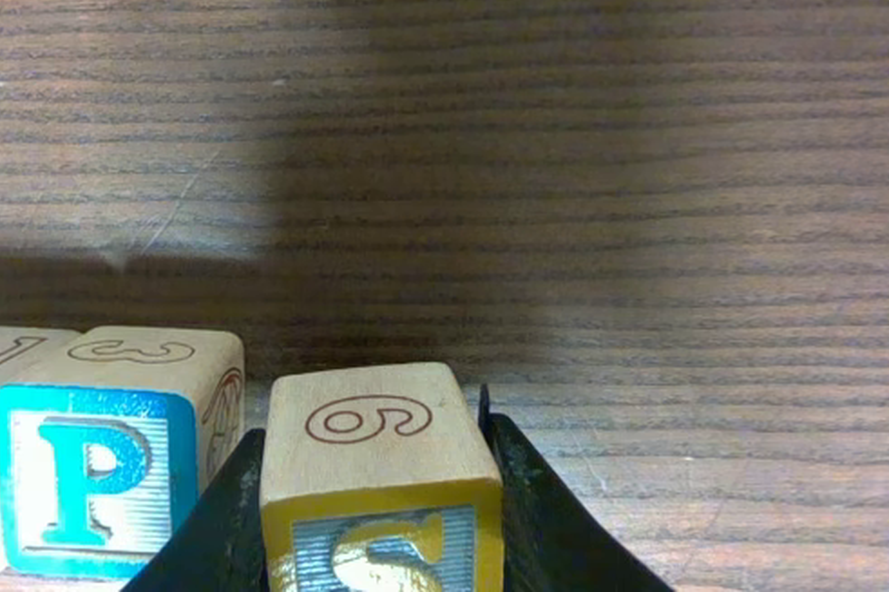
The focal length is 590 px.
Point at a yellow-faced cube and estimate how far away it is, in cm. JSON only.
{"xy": [379, 471], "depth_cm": 7.5}
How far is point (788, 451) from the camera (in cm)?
11.2
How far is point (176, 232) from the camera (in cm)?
10.8
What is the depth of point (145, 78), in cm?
10.4
